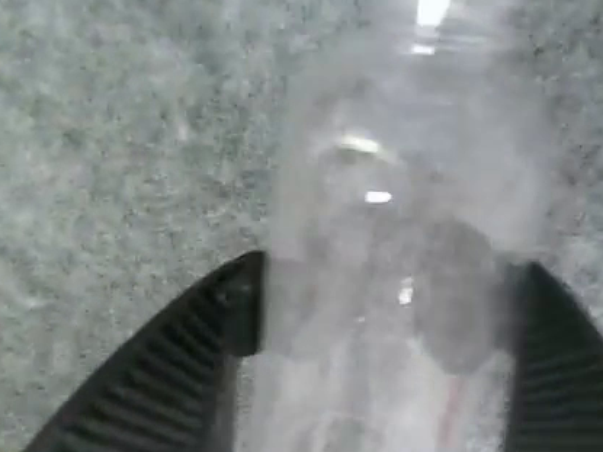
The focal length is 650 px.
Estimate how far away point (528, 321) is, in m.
0.113
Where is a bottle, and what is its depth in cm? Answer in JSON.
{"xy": [414, 191], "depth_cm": 13.5}
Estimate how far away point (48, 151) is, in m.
0.149
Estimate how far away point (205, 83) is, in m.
0.143
